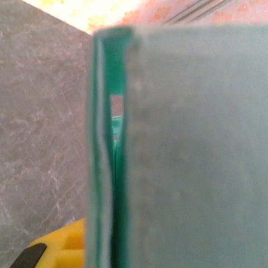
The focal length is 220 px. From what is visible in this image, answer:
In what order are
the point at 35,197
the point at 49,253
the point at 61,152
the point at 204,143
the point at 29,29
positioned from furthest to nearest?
the point at 29,29
the point at 61,152
the point at 35,197
the point at 204,143
the point at 49,253

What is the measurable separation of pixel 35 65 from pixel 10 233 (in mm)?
244

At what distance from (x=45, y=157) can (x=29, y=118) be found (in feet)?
0.187

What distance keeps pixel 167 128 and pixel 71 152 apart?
11.15 inches

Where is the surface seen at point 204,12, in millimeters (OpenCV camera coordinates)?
(188, -325, 604)

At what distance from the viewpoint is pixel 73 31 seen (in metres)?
0.475

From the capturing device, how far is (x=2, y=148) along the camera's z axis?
238mm

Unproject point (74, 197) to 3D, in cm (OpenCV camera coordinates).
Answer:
(-8.6, 9.1, 30.8)

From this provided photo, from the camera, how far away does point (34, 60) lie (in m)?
0.334

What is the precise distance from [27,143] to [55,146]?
47 mm

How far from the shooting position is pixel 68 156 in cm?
32.8

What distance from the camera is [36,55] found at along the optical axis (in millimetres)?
343

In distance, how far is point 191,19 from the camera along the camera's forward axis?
2.019 feet

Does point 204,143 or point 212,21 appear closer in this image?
point 204,143

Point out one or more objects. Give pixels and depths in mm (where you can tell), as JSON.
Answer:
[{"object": "bench", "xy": [5, 112], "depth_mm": 258}, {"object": "paper box", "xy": [206, 157]}]

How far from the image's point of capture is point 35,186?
0.851 ft

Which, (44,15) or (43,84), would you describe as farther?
(44,15)

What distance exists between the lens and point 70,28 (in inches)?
18.47
